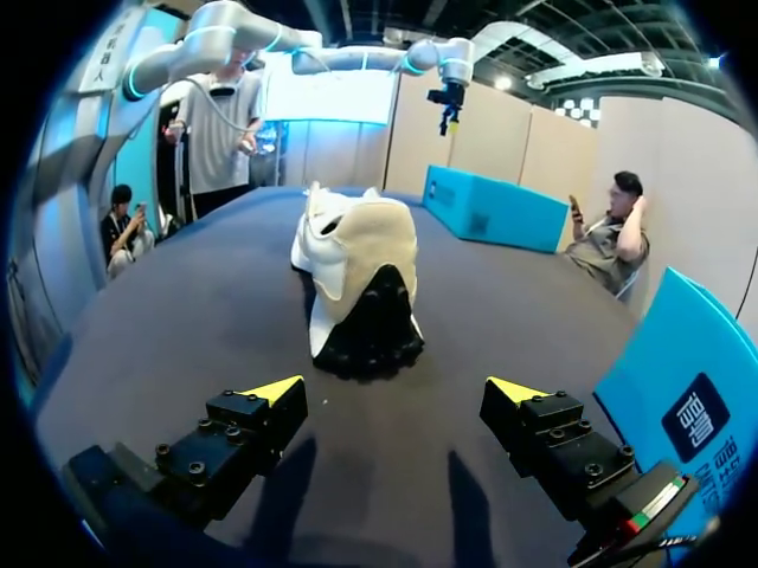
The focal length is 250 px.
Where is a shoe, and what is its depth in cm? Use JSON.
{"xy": [357, 247], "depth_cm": 15.2}
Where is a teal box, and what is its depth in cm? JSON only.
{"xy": [486, 210], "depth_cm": 48.9}
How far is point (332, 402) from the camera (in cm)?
15.5
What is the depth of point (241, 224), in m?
0.454
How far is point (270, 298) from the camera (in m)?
0.245
